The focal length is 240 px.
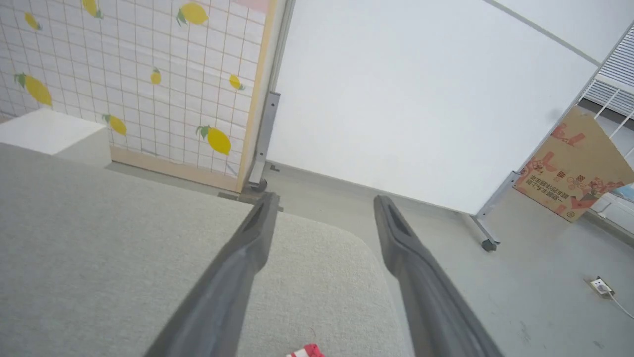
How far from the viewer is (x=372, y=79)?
915mm

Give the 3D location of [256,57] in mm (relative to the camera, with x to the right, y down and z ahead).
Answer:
(-178, -346, 703)

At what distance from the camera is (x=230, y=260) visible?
0.247 ft

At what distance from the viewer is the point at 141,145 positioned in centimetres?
84.5

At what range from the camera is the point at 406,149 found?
42.00 inches

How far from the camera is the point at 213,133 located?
2.694ft

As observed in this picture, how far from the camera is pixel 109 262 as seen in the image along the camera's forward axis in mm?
252

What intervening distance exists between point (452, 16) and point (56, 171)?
1088 mm

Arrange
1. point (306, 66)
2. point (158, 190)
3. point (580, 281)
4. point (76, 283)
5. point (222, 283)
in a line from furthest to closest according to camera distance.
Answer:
point (580, 281), point (306, 66), point (158, 190), point (76, 283), point (222, 283)

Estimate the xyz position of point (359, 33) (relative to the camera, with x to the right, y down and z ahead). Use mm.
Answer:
(141, -492, 835)

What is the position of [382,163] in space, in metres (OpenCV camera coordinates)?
(0.290, -0.060, 1.104)

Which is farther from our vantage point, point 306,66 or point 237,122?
point 306,66

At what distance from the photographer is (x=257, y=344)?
240 mm

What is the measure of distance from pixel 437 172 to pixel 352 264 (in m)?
0.905

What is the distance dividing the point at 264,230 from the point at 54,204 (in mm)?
358

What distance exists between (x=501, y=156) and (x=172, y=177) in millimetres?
1377

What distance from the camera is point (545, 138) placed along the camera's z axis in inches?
41.29

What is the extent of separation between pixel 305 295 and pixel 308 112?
0.786m

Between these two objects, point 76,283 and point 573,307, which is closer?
point 76,283

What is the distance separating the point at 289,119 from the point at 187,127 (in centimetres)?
37.2

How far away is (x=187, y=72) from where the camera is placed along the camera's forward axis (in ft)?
2.363

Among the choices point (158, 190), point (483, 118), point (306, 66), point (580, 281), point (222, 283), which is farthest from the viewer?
point (580, 281)
